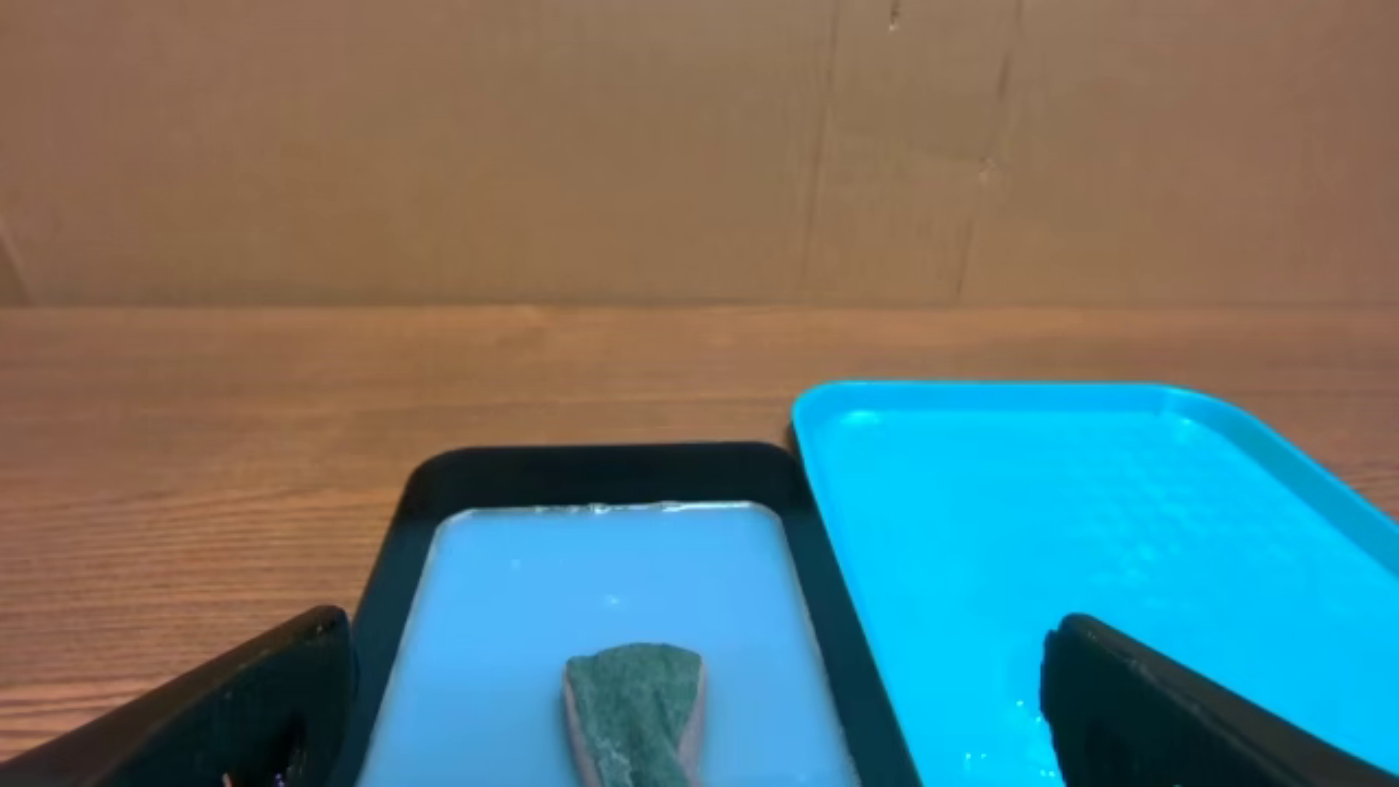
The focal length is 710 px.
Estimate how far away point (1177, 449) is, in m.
0.45
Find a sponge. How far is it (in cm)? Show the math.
Position in the image: (635, 687)
Opposite edges: (567, 714), (702, 714)
Span in the image = 702 − 567 = 135 px
True span ≈ 4.8 cm
Depth = focal length × true span / span in the image = 710 × 4.8 / 135 = 25.2 cm
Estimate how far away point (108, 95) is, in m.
0.52
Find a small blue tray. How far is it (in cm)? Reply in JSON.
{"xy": [1032, 503], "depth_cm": 39.2}
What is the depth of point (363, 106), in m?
0.53
